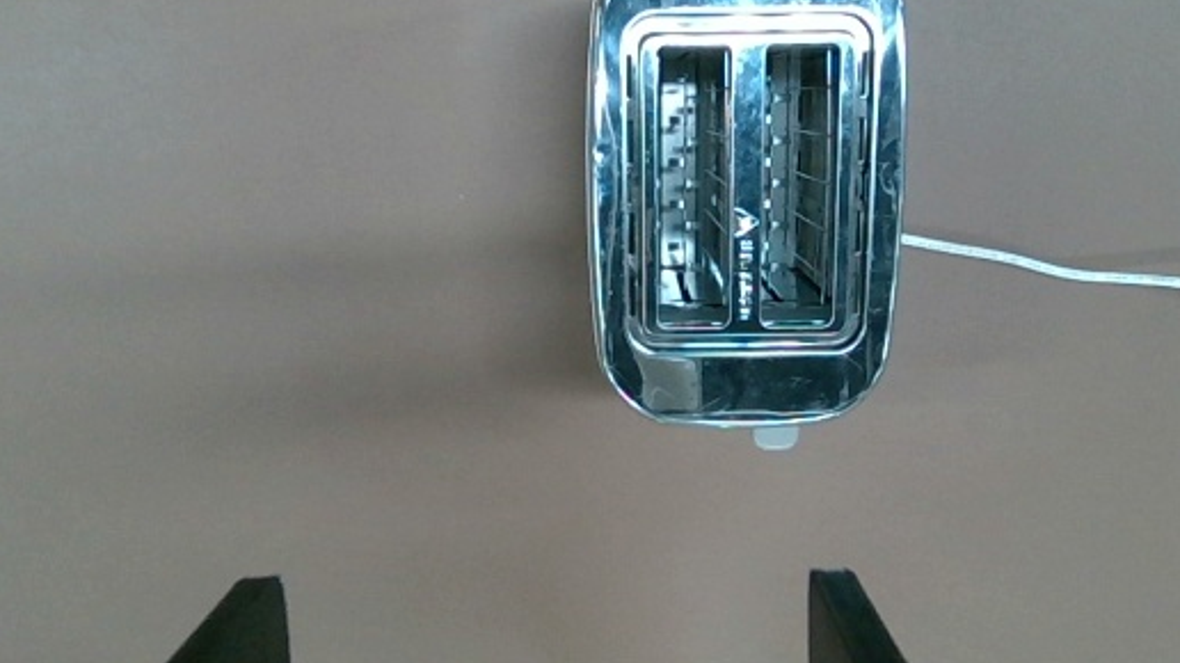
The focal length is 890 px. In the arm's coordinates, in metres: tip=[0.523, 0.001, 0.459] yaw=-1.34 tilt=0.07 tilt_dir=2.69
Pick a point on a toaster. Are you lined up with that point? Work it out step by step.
Toaster: at (746, 206)
Where the gripper would land: (604, 288)
Error right in the image ≈ 0.070 m
Error up in the image ≈ 0.041 m
Image right, in the arm's axes = (cos(yaw), sin(yaw)) = (cos(-1.34), sin(-1.34)) = (0.229, -0.973)
Image up, in the arm's axes = (-sin(yaw), cos(yaw)) = (0.973, 0.229)
Move = error right * image right + error up * image up = 0.070 * (0.229, -0.973) + 0.041 * (0.973, 0.229) = (0.056, -0.059) m
Target = tip + move = (0.523, 0.001) + (0.056, -0.059) = (0.579, -0.058) m
Distance to move = sqrt(0.056^2 + (-0.059)^2) = 0.081 m
Lined up (within 0.02 m)? 0.081 >= 0.02, so no
